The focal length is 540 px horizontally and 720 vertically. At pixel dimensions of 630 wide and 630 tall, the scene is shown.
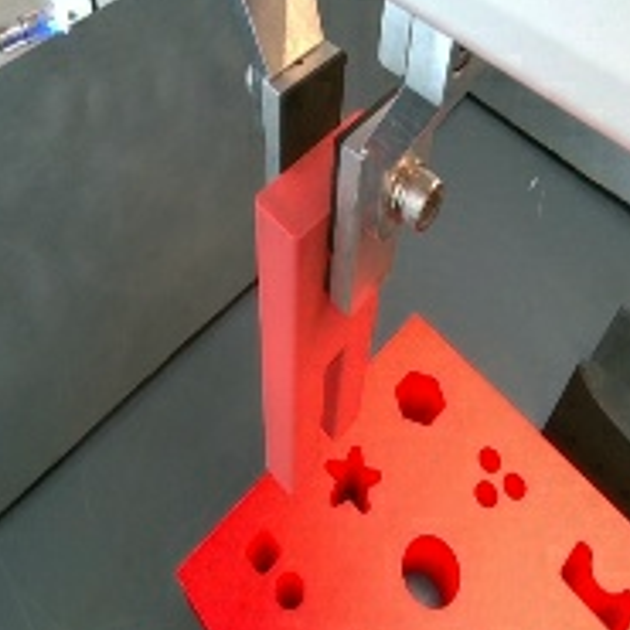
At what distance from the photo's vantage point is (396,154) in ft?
0.36

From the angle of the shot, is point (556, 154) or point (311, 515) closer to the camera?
point (311, 515)

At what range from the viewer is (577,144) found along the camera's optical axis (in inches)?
23.03

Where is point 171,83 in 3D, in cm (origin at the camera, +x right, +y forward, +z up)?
(-11.7, 43.9, 14.2)

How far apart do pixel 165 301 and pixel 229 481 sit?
0.13 metres

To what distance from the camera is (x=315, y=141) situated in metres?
0.14

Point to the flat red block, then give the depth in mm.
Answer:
(250,549), 332 mm

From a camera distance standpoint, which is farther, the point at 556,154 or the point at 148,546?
the point at 556,154

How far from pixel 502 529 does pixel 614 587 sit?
6.8 cm

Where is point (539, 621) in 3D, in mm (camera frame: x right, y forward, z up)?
(132, 309, -135)

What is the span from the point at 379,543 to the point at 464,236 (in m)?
0.28

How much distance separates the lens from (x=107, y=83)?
408 millimetres

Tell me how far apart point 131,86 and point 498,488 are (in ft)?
1.15

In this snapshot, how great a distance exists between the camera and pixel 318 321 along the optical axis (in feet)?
0.49

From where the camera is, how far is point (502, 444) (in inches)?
14.39

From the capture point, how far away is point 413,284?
501 millimetres

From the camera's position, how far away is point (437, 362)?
0.40 meters

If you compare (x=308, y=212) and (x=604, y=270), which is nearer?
(x=308, y=212)
